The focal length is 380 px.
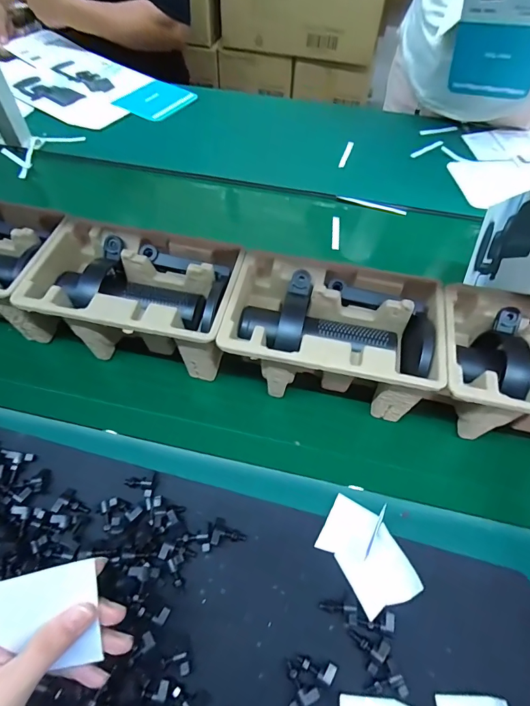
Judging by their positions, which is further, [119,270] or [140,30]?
[140,30]

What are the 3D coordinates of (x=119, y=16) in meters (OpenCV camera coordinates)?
(-0.343, -0.790, 0.921)

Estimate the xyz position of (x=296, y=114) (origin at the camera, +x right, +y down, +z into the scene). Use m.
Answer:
(0.071, -0.544, 0.895)

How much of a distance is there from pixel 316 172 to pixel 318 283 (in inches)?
25.33

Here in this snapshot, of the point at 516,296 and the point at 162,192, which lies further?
the point at 162,192

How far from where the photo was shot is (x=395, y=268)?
1053 millimetres

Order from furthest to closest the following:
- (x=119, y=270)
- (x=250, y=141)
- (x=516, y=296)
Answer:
1. (x=250, y=141)
2. (x=119, y=270)
3. (x=516, y=296)

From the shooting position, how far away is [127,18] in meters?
0.922

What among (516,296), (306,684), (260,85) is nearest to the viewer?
(306,684)

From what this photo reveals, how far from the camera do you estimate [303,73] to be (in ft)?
4.190

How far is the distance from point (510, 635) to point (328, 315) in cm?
33.7

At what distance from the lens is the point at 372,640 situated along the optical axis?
318 millimetres

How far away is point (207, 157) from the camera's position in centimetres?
92.8

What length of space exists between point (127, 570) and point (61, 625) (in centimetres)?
10.6

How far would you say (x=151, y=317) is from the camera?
1.300ft

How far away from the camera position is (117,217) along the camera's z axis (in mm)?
1207

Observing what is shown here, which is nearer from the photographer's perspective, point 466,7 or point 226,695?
point 226,695

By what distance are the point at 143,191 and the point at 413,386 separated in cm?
119.4

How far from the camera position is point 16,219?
0.495m

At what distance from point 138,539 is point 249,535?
0.104 m

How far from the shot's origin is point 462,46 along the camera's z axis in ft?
2.287

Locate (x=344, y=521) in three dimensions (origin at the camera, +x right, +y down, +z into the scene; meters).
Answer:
(0.077, 0.165, 0.370)

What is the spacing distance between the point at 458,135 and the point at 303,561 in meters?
0.855
